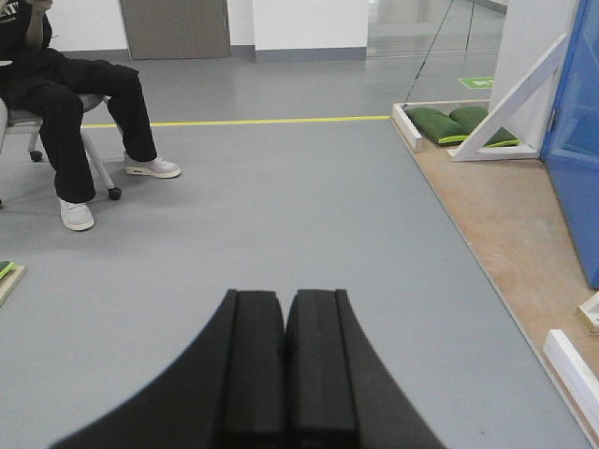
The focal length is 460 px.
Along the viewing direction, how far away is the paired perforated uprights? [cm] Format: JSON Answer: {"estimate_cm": null}
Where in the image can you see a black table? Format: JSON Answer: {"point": null}
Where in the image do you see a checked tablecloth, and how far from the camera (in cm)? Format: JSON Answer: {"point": null, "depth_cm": null}
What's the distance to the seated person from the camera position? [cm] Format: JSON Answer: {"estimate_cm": 165}
